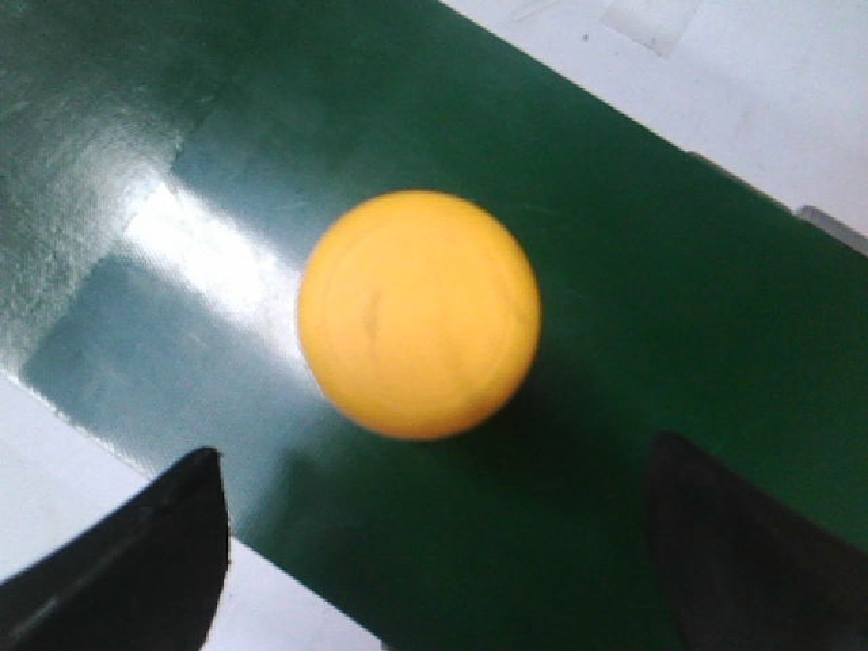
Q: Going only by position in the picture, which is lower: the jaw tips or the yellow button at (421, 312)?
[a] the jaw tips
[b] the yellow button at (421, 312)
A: [a]
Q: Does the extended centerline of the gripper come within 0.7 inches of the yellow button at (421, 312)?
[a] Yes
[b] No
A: [b]
